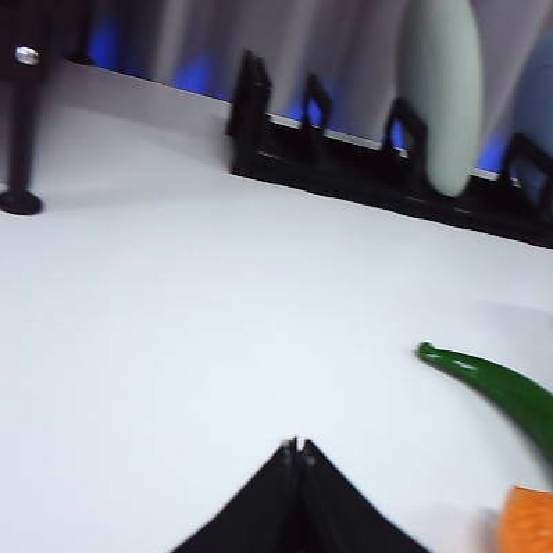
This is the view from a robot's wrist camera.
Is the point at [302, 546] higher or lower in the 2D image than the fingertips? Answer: lower
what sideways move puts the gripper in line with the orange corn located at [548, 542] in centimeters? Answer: 9.5 right
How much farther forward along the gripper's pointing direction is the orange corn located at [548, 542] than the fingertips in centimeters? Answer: 8.2
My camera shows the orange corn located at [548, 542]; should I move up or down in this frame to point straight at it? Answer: down
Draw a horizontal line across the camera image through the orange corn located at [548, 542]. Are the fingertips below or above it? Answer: above
